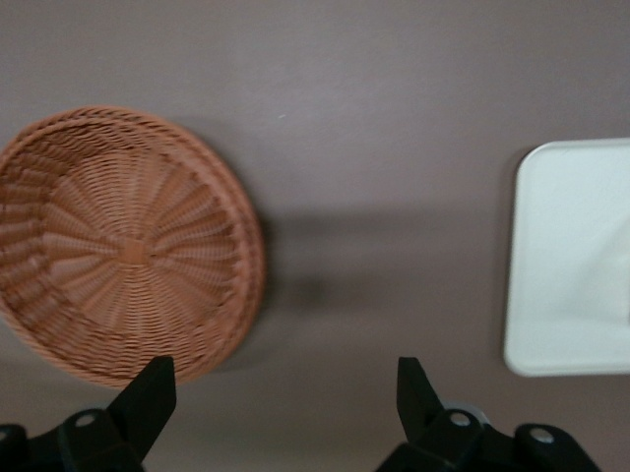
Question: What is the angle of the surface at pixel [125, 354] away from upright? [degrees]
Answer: 44°.

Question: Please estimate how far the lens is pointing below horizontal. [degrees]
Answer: 78°.

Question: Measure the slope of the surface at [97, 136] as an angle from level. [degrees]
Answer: 59°.

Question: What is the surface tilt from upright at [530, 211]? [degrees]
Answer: 89°.

